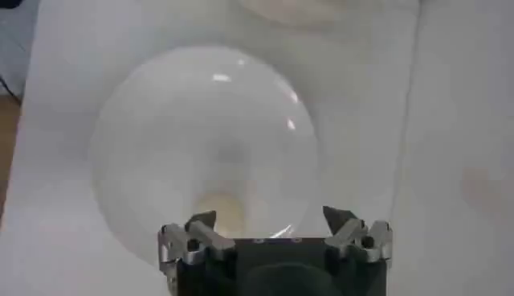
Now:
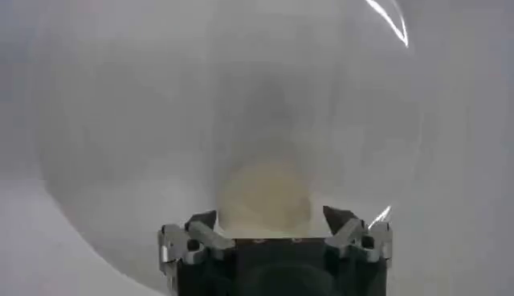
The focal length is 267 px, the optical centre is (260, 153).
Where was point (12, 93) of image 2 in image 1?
[70, 131]
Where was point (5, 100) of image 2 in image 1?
[65, 135]
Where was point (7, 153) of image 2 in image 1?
[61, 167]
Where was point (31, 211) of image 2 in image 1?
[66, 205]
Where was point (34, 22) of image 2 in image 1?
[92, 93]
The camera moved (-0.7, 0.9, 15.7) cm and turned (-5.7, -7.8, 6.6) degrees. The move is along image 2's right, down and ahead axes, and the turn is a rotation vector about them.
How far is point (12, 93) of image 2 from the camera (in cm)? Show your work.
Match in image 1: (70, 131)
Lens distortion: small
Corrected for the turn = (70, 131) rotated by (5.7, 7.8, -6.6) degrees = (116, 125)
Shift in x = 116 - 12 = 104 px
Pixels from centre = 116 - 260 = -144 px
Depth = (focal length * move right - pixels from centre * move ahead) / shift = (267 * (-0.7) - (-144) * 15.7) / 104 = (-186.9 - (-2260.8)) / 104 = 2073.9 / 104 = 19.9 cm
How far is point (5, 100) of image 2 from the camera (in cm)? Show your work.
Match in image 1: (65, 135)
Lens distortion: small
Corrected for the turn = (65, 135) rotated by (5.7, 7.8, -6.6) degrees = (113, 130)
Shift in x = 113 - 5 = 108 px
Pixels from centre = 113 - 260 = -147 px
Depth = (focal length * move right - pixels from centre * move ahead) / shift = (267 * (-0.7) - (-147) * 15.7) / 108 = (-186.9 - (-2307.9)) / 108 = 2121 / 108 = 19.6 cm
